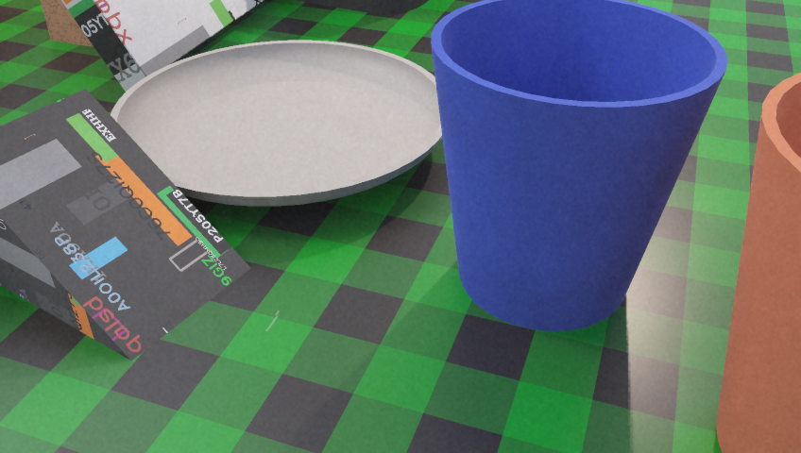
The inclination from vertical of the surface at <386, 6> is 0 deg.
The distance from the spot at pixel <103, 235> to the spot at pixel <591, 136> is 16.4 cm.
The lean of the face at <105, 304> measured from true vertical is 54 deg.
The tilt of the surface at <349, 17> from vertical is 90 deg.
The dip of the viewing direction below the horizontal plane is 36 deg.
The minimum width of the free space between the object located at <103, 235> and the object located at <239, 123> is 0.5 cm.
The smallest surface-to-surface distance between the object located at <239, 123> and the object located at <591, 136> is 3.5 cm.
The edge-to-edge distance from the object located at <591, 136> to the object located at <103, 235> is 7.6 cm.
